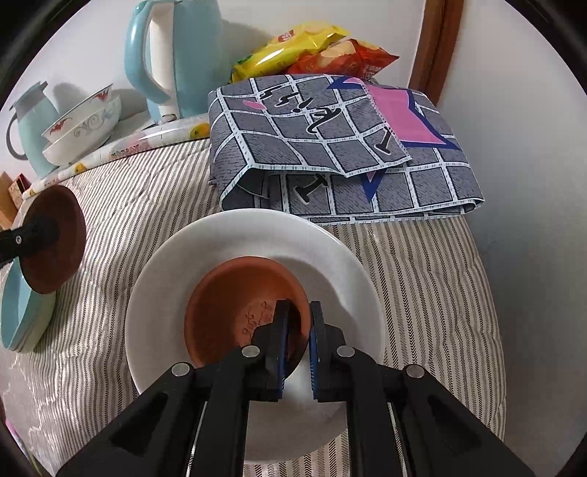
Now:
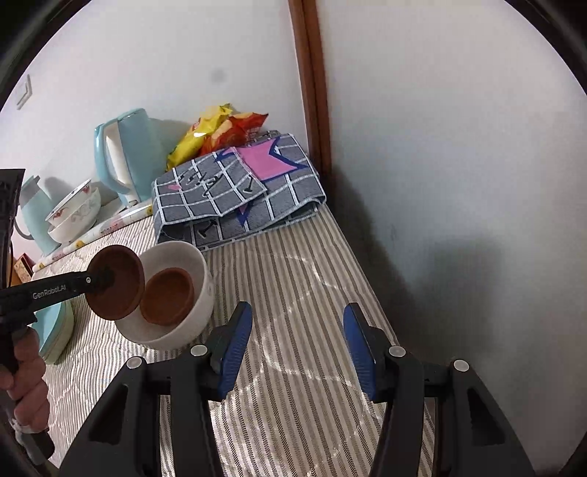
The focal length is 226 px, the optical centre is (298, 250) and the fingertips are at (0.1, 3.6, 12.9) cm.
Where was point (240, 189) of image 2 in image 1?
[369, 141]
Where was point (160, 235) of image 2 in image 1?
[235, 185]
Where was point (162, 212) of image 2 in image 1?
[244, 141]
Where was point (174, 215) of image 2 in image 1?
[270, 154]
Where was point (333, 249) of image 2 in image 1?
[477, 276]
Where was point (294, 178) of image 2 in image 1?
[448, 159]
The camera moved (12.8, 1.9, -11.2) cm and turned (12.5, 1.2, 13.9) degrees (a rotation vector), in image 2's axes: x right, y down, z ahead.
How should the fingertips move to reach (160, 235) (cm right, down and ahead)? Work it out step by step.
In image 1: (235, 185)
Lens distortion: too large to triangulate
Estimated depth ≈ 26.2 cm
Right of the camera ≈ -18.4 cm
Down from the camera ≈ -1.9 cm
Offset = (right, down, depth) - fingertips = (-18.4, -1.9, 26.2) - (0.1, 3.6, 12.9) = (-18.5, -5.5, 13.3) cm
Between the fingers? no
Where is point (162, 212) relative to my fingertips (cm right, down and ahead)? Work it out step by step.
In image 1: (244, 141)
Lens distortion: too large to triangulate
Estimated depth ≈ 26.0 cm
Right of the camera ≈ -18.1 cm
Down from the camera ≈ -5.0 cm
Offset = (right, down, depth) - fingertips = (-18.1, -5.0, 26.0) - (0.1, 3.6, 12.9) = (-18.2, -8.6, 13.1) cm
Between the fingers? no
